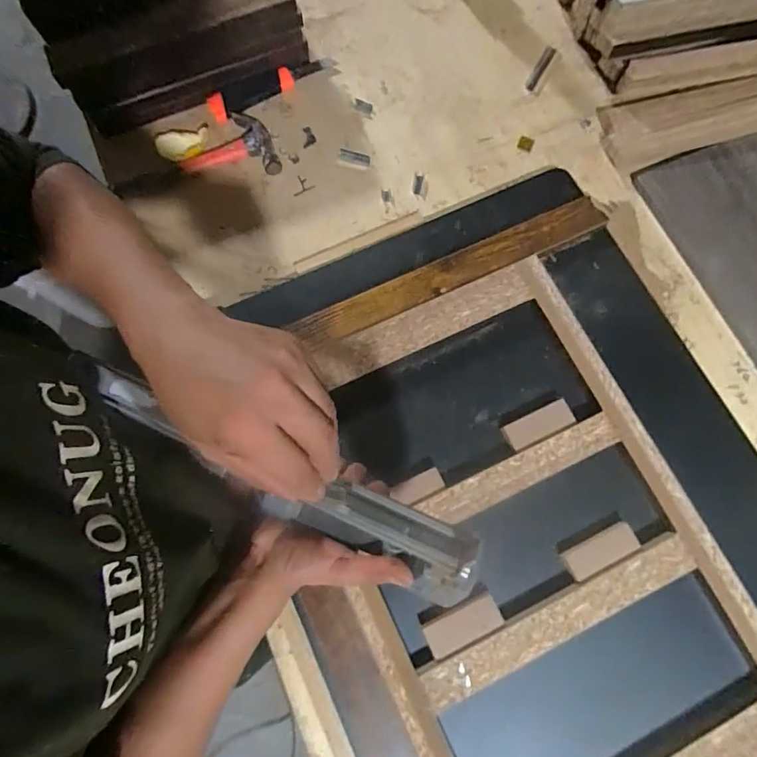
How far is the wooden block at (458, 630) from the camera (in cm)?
49.0
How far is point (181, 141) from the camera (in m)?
0.63
